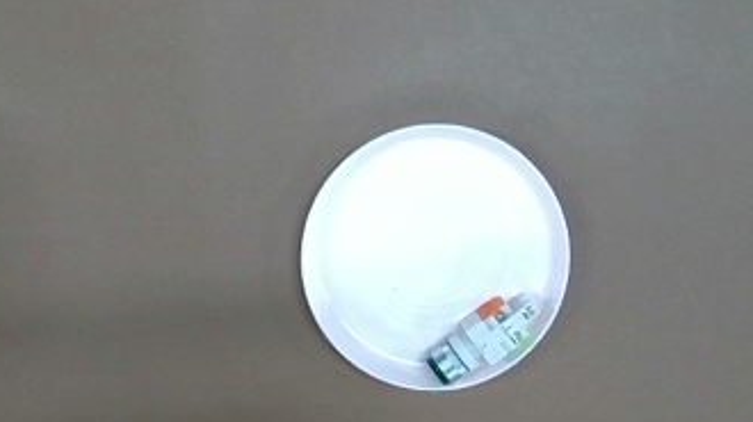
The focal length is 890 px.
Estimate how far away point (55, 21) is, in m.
0.61
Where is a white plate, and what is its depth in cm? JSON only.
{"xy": [436, 220], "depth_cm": 61.8}
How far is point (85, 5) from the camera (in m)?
0.61
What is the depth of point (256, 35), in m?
0.61
